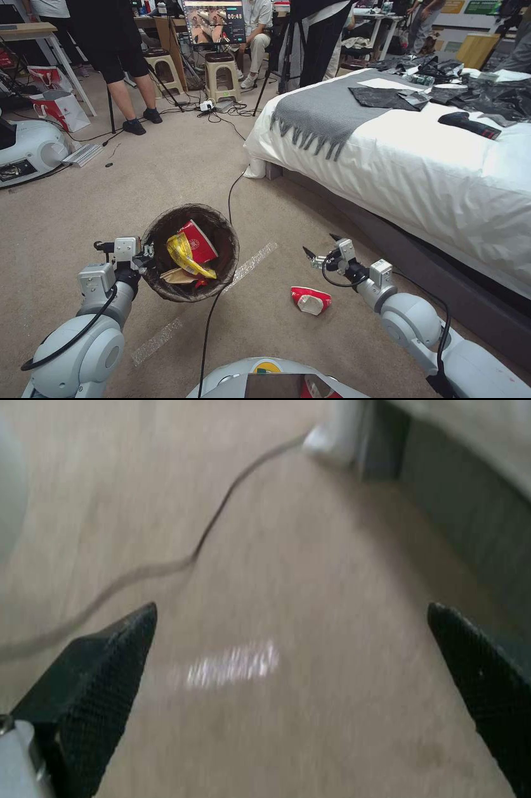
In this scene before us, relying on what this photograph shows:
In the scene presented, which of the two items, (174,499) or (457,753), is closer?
(457,753)

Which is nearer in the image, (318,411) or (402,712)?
(402,712)

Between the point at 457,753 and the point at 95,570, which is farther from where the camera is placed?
the point at 95,570

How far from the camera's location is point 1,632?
20.32 inches

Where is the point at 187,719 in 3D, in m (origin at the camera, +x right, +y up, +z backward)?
(-0.112, -0.130, -0.444)

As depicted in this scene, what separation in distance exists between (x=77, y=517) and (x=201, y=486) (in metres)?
0.28

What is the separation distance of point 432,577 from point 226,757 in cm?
47.4

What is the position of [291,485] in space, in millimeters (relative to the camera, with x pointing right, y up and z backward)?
(64, 212, -776)

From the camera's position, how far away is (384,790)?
1.314ft

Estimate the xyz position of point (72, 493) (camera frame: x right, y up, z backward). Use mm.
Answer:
(-457, 188, -734)

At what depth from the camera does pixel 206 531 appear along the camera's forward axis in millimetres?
676

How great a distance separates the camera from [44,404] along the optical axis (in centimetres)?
98.3

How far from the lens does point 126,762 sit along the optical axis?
0.41m

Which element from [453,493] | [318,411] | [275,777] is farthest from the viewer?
[318,411]

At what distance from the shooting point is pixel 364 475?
796 mm

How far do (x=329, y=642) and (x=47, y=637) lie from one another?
47.4cm

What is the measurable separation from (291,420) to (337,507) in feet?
1.17

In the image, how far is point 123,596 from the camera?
567 millimetres

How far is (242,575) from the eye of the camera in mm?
605

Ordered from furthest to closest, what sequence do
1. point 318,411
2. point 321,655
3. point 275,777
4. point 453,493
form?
point 318,411
point 453,493
point 321,655
point 275,777

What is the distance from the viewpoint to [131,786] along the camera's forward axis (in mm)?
393

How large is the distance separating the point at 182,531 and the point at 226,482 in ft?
0.57

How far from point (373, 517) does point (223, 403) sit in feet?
1.96
